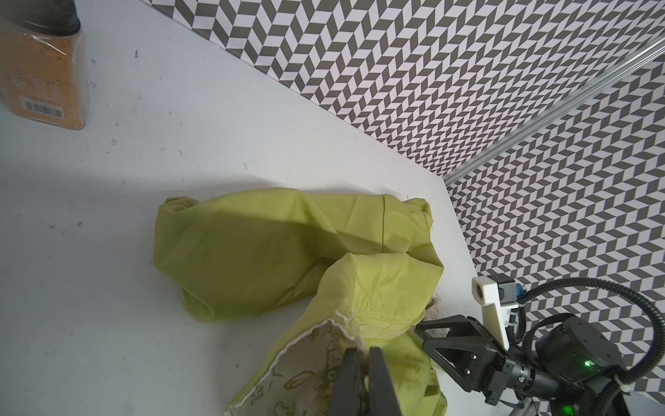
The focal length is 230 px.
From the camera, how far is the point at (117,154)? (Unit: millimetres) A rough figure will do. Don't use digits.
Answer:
two hundred fifty-one millimetres
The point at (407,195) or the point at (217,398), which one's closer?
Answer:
the point at (217,398)
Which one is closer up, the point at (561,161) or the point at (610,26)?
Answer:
the point at (610,26)
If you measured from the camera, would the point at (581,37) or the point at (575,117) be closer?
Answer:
the point at (581,37)
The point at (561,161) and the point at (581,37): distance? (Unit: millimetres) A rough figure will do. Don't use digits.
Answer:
two hundred ninety-four millimetres
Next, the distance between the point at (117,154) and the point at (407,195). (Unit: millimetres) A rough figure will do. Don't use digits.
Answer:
five hundred seventy millimetres
